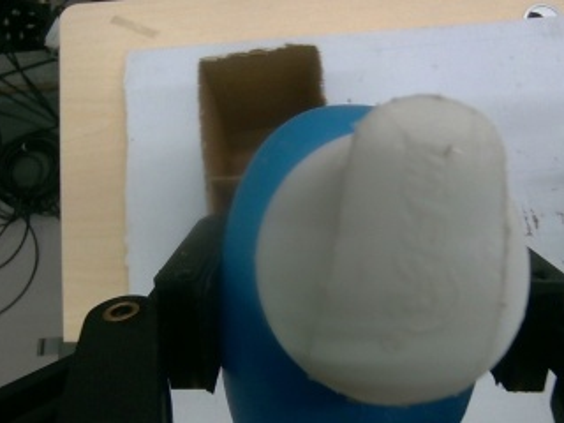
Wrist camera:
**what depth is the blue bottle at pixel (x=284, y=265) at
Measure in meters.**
around 0.063m

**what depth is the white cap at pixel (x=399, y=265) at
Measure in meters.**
around 0.054m

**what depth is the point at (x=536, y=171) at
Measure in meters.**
around 0.448m

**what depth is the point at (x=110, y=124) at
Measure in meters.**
around 0.495m

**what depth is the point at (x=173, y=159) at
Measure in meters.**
around 0.475m

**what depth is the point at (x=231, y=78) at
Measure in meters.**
around 0.338m

